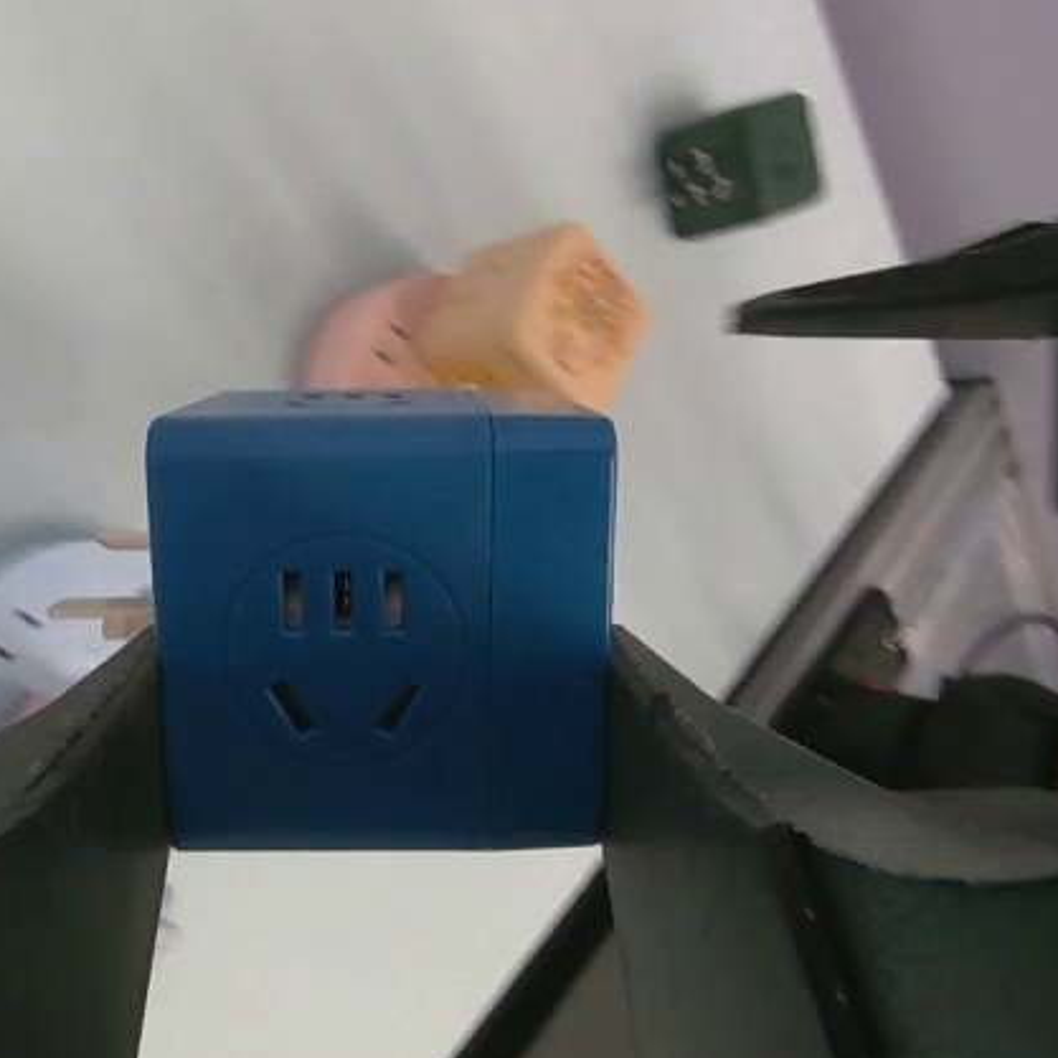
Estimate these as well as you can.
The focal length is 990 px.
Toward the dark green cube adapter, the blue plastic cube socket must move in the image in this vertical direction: up.
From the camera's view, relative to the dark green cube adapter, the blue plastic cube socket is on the left.
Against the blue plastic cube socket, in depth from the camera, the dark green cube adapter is farther.
